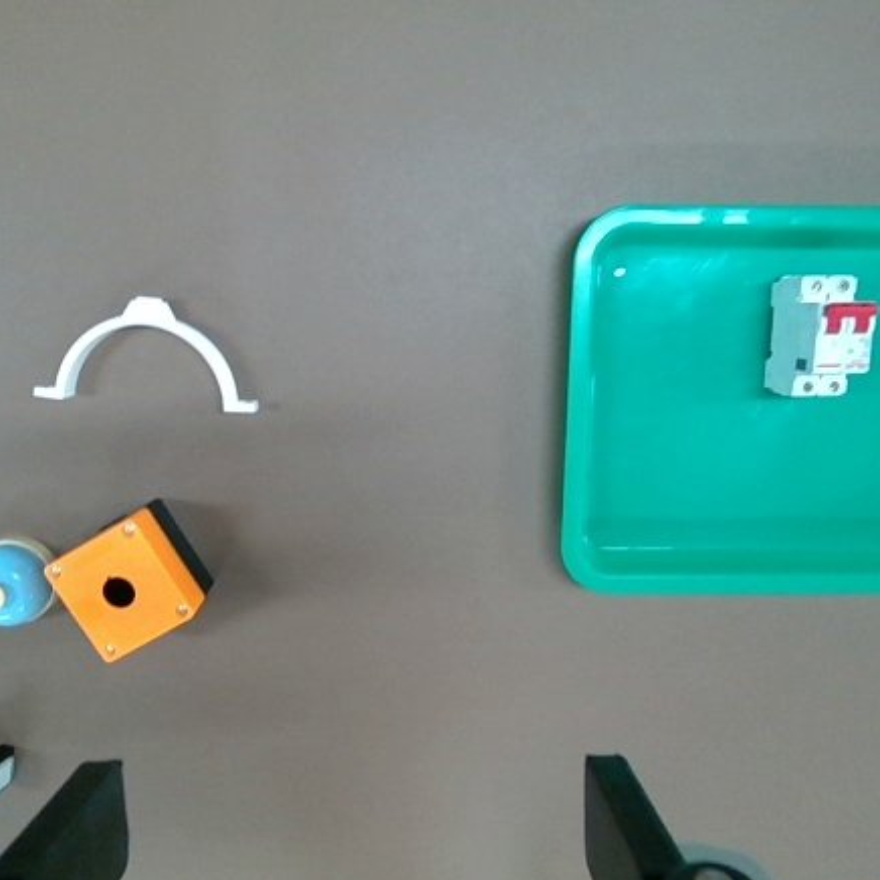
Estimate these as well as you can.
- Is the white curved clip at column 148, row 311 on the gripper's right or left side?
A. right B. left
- B
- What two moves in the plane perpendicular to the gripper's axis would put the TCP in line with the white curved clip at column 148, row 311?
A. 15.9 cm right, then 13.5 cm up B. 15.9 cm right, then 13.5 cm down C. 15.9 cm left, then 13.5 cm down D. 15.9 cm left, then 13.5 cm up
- D
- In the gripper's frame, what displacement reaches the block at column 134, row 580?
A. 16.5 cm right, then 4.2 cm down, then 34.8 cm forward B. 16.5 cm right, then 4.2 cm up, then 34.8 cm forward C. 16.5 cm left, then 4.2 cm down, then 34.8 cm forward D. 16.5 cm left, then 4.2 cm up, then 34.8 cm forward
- C
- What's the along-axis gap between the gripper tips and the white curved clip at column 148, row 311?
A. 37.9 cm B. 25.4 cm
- A
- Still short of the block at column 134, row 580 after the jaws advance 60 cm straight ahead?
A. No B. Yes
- A
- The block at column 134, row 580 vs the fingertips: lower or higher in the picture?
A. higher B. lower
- A
